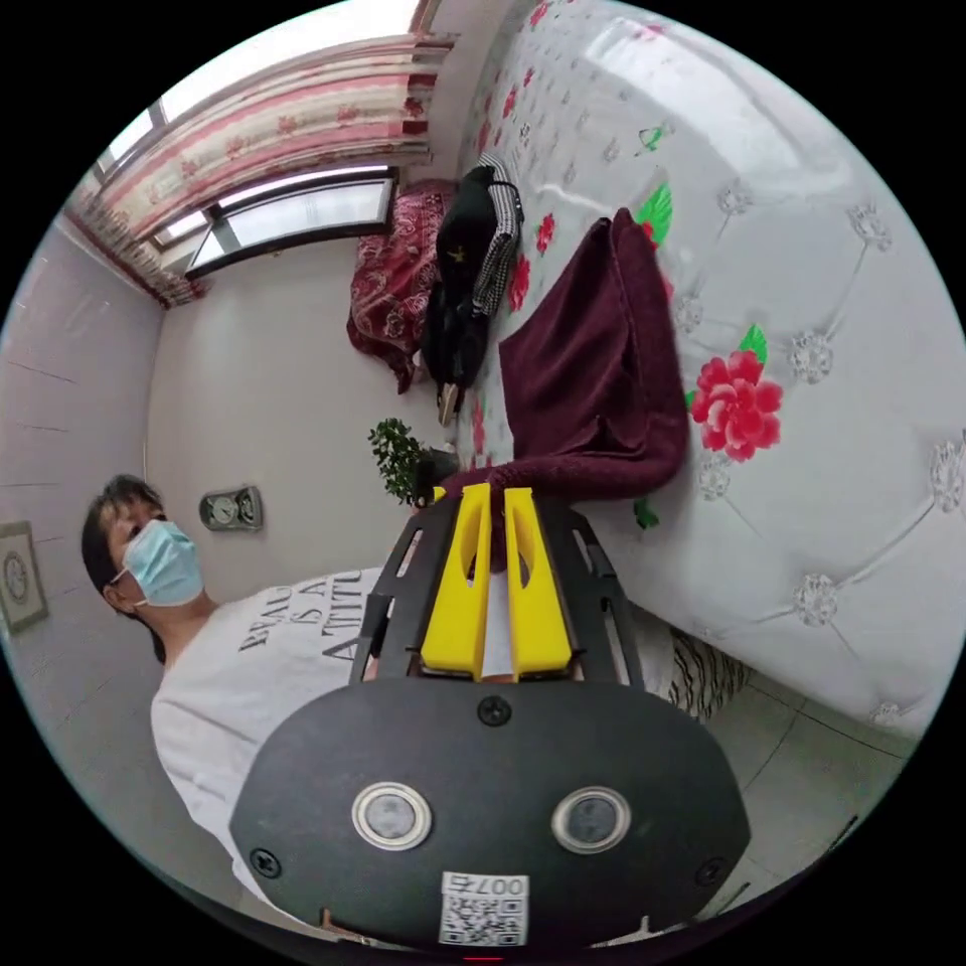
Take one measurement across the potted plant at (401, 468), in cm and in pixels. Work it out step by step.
True span ≈ 30.0 cm
Opposite edges: (387, 492), (419, 442)
Span in the image = √((419 − 387)² + (492 − 442)²) = 59 px
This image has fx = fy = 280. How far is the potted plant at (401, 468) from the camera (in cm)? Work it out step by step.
Depth = focal length × true span ÷ span in the image = 280 × 30.0 ÷ 59 = 142.4 cm
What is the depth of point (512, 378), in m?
0.54
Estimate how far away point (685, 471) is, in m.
0.21
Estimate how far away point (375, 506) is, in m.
1.78
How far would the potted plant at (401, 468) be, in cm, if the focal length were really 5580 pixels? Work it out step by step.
Depth = focal length × true span ÷ span in the image = 5580 × 30.0 ÷ 59 = 2837.3 cm
